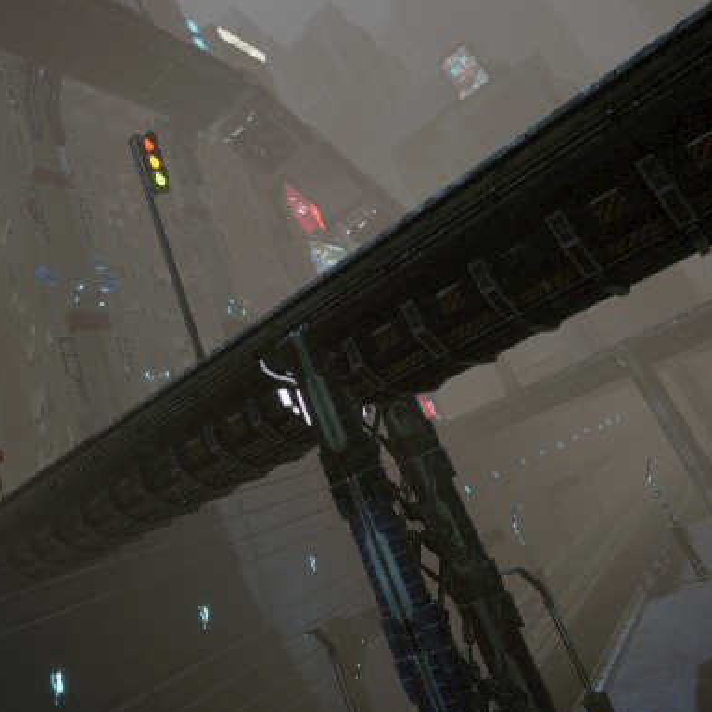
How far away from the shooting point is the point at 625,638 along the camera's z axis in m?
26.9

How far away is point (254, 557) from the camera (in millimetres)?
25491

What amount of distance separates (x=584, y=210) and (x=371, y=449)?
5.42 metres

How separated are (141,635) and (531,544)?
110 ft

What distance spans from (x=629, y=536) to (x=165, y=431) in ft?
139

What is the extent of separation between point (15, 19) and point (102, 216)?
14565 millimetres

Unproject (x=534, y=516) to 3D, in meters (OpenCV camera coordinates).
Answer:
(13.84, 12.20, 49.31)

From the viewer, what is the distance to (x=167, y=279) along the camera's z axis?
44763 mm

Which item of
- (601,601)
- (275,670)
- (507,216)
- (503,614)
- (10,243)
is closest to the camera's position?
(507,216)

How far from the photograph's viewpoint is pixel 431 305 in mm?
9824

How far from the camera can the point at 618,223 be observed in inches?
335

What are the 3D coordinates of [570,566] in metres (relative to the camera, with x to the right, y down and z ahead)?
(14.77, 14.33, 44.47)

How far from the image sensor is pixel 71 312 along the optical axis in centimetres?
2844

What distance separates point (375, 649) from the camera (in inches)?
1124

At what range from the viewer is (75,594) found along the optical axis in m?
18.9

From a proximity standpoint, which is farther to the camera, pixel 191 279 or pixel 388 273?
pixel 191 279

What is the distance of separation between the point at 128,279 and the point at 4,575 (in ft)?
91.1

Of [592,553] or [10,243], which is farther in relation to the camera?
[592,553]

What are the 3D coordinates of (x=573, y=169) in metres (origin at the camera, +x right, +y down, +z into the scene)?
(3.05, -2.67, 8.33)

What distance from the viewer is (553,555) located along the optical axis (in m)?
49.1

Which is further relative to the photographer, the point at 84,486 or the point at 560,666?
the point at 560,666

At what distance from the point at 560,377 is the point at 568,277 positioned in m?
35.7

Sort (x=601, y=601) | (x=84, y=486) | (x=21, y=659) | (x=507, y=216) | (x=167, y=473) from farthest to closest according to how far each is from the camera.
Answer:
(x=601, y=601)
(x=21, y=659)
(x=84, y=486)
(x=167, y=473)
(x=507, y=216)
